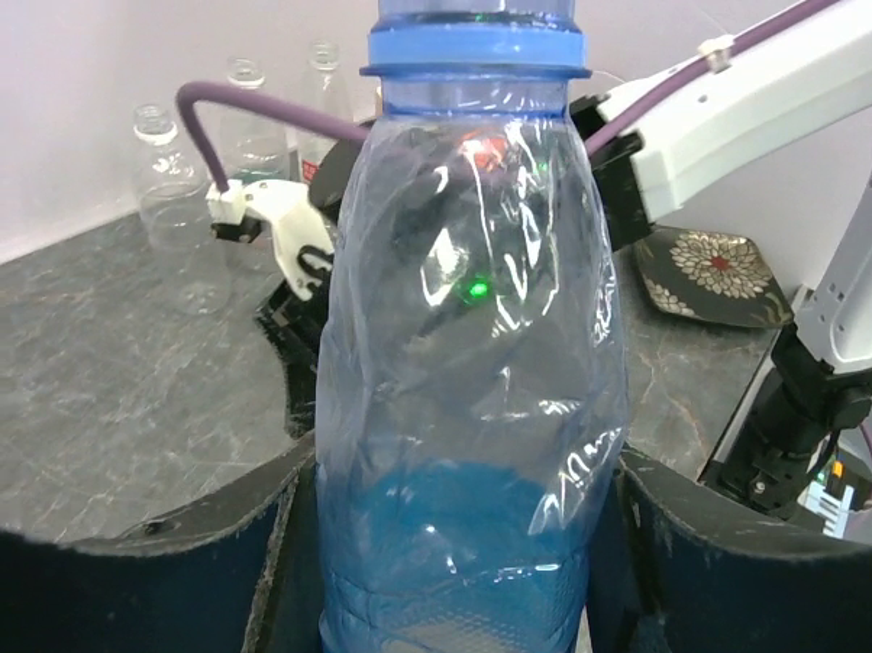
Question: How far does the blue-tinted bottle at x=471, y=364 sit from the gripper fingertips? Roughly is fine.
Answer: 3 inches

